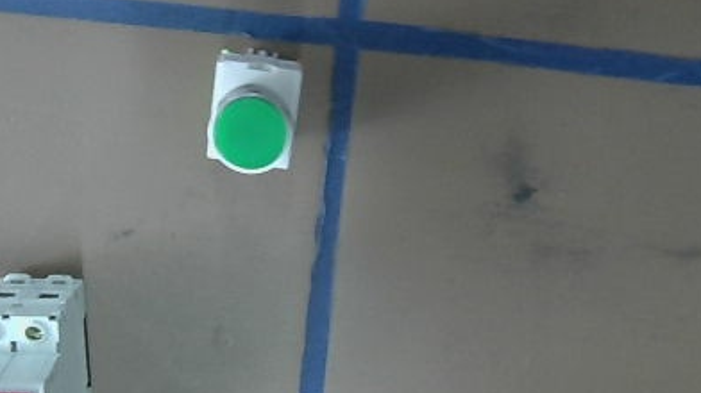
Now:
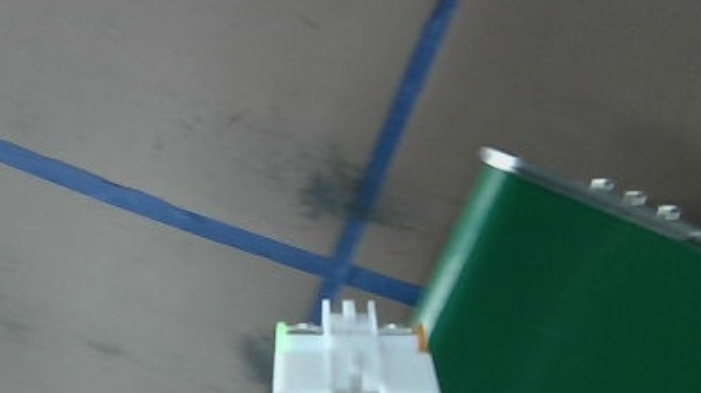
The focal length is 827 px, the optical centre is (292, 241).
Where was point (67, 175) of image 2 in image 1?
[622, 64]
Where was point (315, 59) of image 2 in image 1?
out of view
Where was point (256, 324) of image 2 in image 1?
out of view
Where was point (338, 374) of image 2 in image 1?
out of view
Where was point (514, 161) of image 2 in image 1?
out of view
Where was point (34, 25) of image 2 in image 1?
out of view
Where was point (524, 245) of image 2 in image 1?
out of view
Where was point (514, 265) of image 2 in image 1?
out of view
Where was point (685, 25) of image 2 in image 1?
out of view
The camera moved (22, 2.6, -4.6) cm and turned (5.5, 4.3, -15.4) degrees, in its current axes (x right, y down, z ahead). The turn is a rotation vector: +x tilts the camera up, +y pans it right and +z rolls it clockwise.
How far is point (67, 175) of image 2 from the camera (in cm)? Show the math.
Same point in image 1: (622, 64)
Lens distortion: small
Without the rotation = (622, 64) rotated by (-5.5, -4.3, 15.4) degrees = (573, 230)
Parallax in x = 573 - 67 = 506 px
Pixels from centre = 573 - 292 = 281 px
Depth = (focal length · move right - pixels from centre · move ahead) / parallax = (827 · 22 - 281 · (-4.6)) / 506 = (18194 - (-1292.6)) / 506 = 19486.6 / 506 = 38.5 cm
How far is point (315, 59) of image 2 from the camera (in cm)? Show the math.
Same point in image 1: out of view, so can't triangulate
Depth by eye ≈ 36.9 cm
